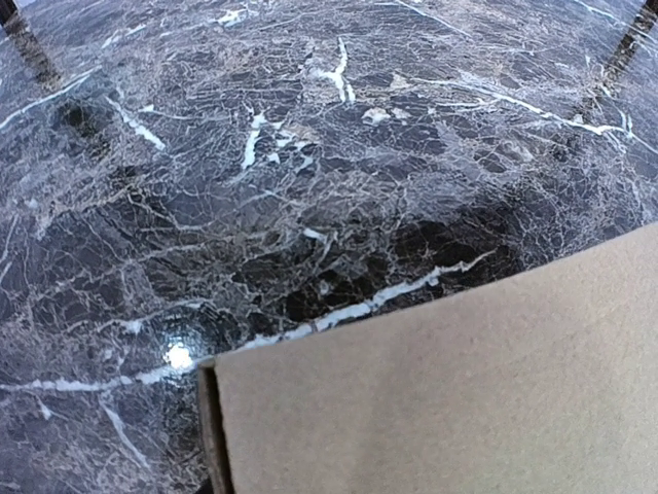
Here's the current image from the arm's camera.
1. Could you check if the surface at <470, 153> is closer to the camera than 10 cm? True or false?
False
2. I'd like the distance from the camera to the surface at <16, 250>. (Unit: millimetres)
Close to 161 mm.
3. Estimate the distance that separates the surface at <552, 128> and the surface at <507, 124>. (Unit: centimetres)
Roughly 3.8 cm.
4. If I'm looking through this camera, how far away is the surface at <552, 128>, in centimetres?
I'd say 19.1 cm.
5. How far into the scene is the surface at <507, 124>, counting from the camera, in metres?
That's 0.190 m.
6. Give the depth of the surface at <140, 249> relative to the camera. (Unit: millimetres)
Somewhere near 160 mm.
